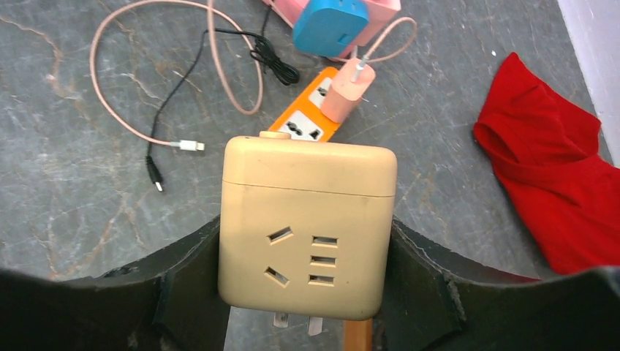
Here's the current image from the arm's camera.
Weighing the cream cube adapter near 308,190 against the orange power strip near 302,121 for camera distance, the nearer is the cream cube adapter.
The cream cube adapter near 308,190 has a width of 53 mm.
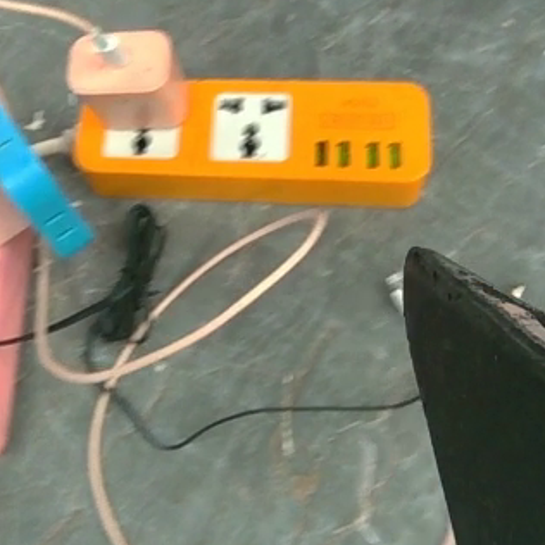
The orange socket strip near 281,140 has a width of 55 mm.
